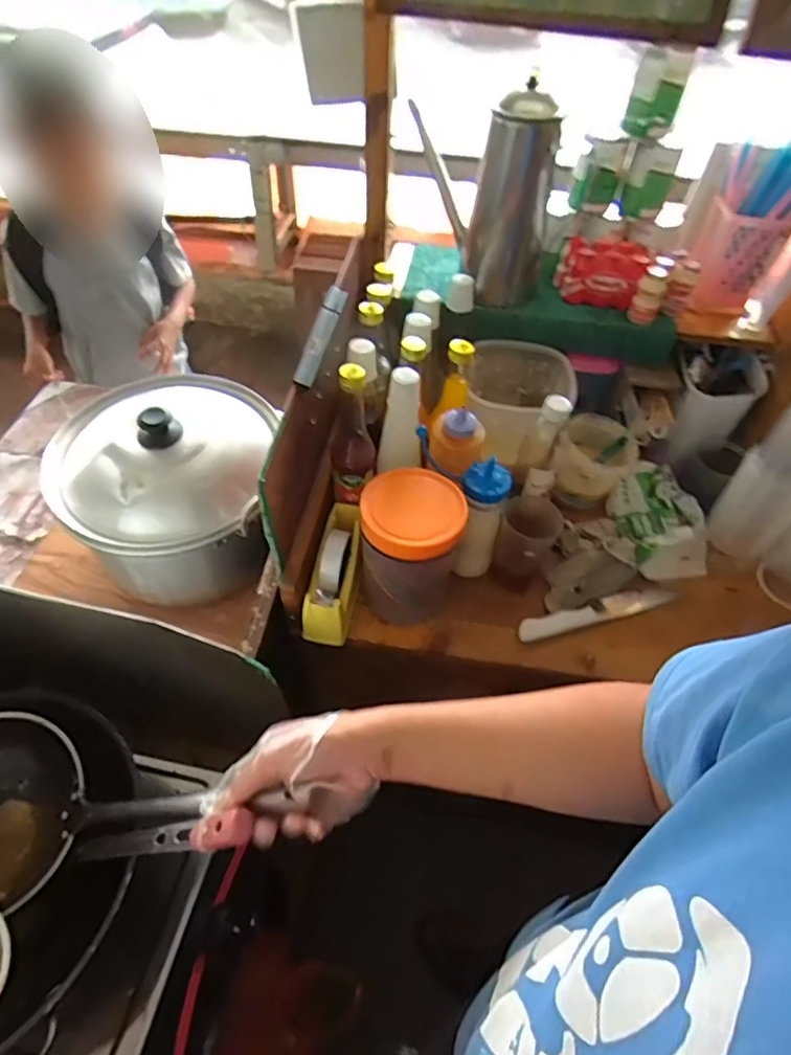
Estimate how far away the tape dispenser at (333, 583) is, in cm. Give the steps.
Edges: (344, 504), (321, 645)
Real size ~ 18.8 cm
Size in pixels = sqrt((344 - 321)**2 + (645 - 504)**2) = 143 px
Focal length ~ 580 px
Distance from the camera = focal length * real size / size in pixels = 580 * 18.8 / 143 = 76.3 cm
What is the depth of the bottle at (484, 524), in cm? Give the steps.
Edges: (490, 457), (478, 577)
Real size ~ 16.3 cm
Size in pixels = sqrt((490 - 478)**2 + (577 - 457)**2) = 121 px
Distance from the camera = focal length * real size / size in pixels = 580 * 16.3 / 121 = 78.1 cm
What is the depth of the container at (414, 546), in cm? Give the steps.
Edges: (414, 467), (414, 625)
Real size ~ 20.3 cm
Size in pixels = 625 - 467 = 158 px
Distance from the camera = focal length * real size / size in pixels = 580 * 20.3 / 158 = 74.5 cm
